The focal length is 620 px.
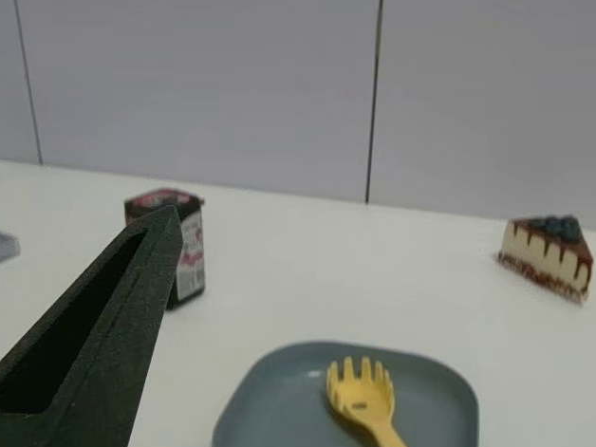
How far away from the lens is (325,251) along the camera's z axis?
574 mm

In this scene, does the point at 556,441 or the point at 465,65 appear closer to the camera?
the point at 556,441

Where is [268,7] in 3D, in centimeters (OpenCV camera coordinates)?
(-2.8, -21.8, 63.8)

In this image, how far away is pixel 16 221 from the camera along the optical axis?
627mm

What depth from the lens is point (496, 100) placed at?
1.999 feet

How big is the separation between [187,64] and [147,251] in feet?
2.018

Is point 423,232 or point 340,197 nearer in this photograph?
point 423,232

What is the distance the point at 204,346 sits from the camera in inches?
16.80

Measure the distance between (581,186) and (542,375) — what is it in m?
0.296

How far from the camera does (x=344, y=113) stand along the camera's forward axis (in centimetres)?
65.9

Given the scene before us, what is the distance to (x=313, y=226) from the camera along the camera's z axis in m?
0.628

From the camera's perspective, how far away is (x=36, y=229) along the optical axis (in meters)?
0.609

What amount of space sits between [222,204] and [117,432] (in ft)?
1.957

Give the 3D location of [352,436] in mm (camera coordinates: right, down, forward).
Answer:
(31, 119, 336)

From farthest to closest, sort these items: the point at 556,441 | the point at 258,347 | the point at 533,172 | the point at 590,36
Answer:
1. the point at 533,172
2. the point at 590,36
3. the point at 258,347
4. the point at 556,441

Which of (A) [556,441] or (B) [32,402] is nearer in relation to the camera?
(B) [32,402]

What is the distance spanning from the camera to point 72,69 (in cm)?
72.9

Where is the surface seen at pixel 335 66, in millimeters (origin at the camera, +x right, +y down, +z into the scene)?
(40, -161, 642)

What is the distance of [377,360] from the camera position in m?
0.378

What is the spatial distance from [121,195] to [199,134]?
0.361ft

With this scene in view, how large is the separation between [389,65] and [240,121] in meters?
0.178

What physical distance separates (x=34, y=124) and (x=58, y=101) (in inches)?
1.92

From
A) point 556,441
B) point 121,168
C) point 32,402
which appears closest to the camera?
point 32,402
